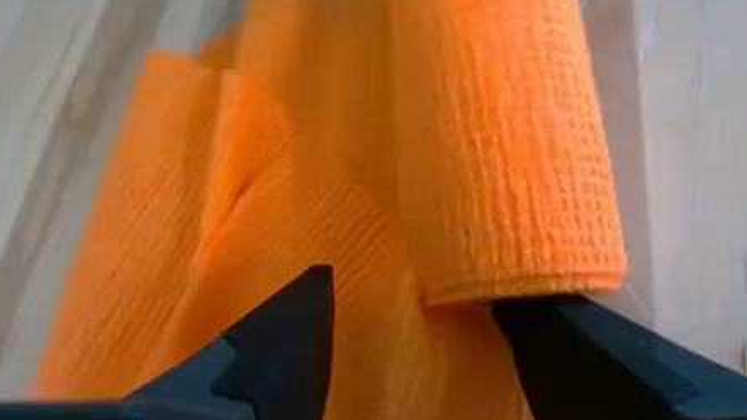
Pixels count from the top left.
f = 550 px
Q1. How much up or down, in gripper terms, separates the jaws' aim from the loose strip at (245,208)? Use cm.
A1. Up: 0.5 cm

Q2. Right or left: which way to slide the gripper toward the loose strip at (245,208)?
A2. Left

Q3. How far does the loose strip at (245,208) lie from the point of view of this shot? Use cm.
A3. 13.5 cm

